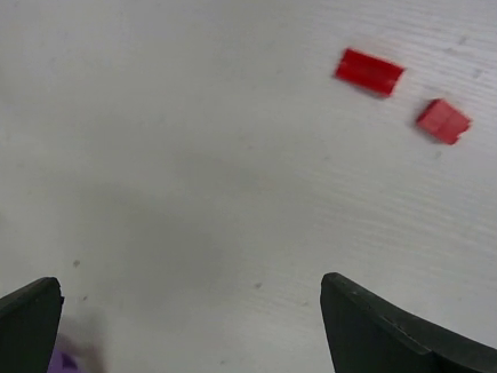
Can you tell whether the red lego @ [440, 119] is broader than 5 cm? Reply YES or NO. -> NO
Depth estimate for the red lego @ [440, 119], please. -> 23.5 cm
